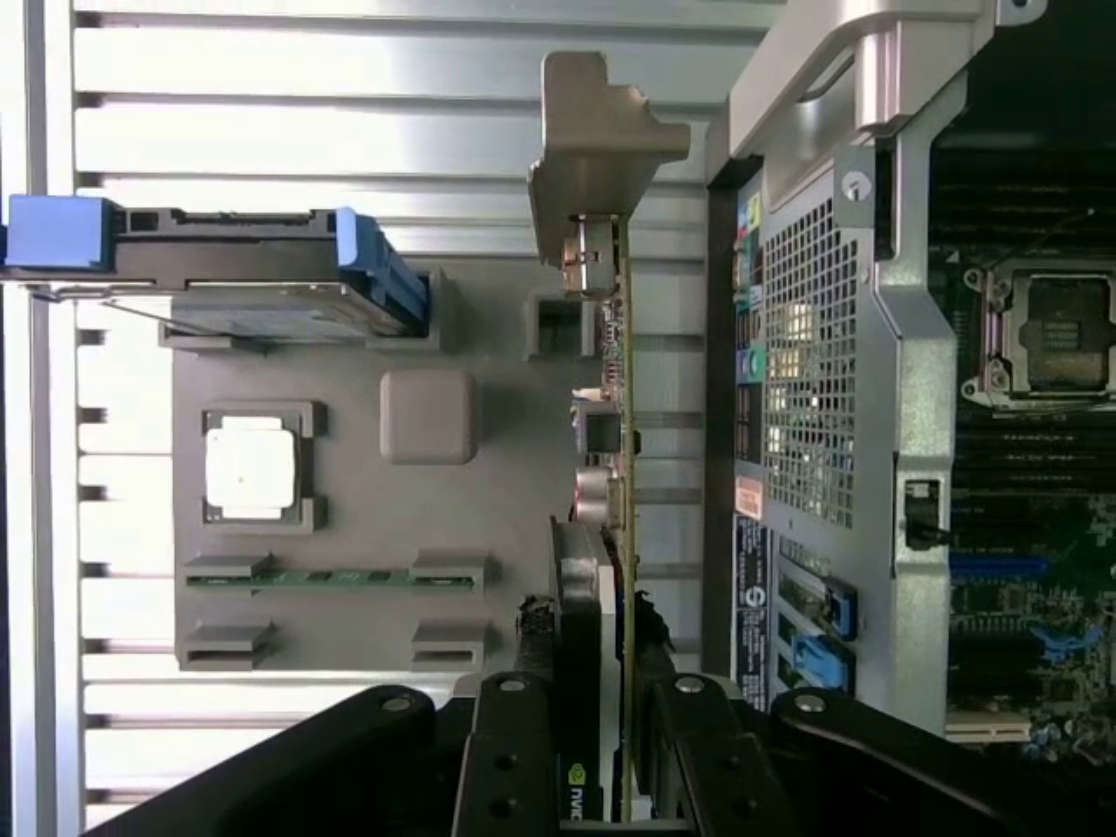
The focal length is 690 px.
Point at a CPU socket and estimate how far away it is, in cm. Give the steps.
Pixel: (1048, 340)
Edge pixels: (1039, 260), (1039, 408)
Apparent size = 408 - 260 = 148 px
True size ≈ 7.4 cm
Distance from the camera = focal length * true size / apparent size = 690 * 7.4 / 148 = 34.5 cm
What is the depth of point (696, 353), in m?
0.357
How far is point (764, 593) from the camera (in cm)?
34.3
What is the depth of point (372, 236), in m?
0.199
